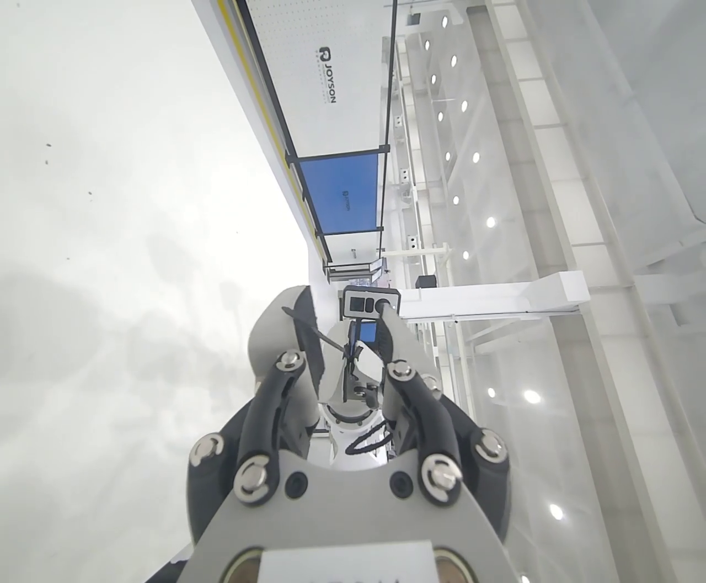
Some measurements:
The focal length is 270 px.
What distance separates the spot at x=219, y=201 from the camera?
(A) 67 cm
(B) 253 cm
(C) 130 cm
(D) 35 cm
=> D
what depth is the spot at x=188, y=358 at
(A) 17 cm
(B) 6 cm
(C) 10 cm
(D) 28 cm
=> D
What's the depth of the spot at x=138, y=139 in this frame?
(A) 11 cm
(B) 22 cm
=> B
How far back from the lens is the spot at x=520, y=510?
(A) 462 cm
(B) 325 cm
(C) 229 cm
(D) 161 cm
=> B
